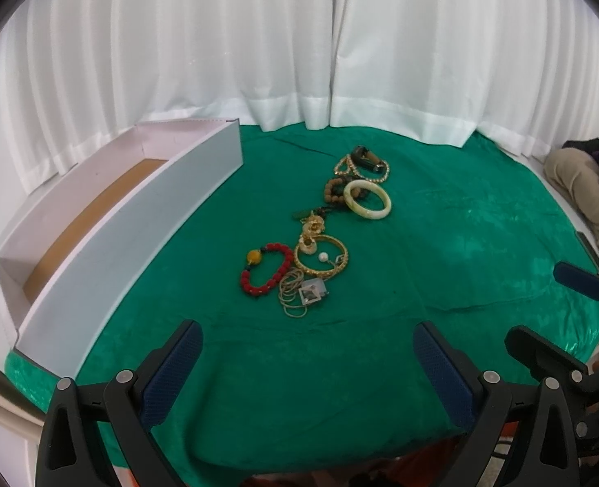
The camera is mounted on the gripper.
Query: Estimate the distance from the camera to point (x=287, y=335).
Result: roughly 23.6 centimetres
Query: Which is further into the scene, point (x=296, y=141) or the long white box at (x=117, y=234)?
Result: point (x=296, y=141)
Query: Of point (x=506, y=221) and point (x=302, y=345), which one is farther from the camera?
Result: point (x=506, y=221)
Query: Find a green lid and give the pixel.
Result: no green lid in this image
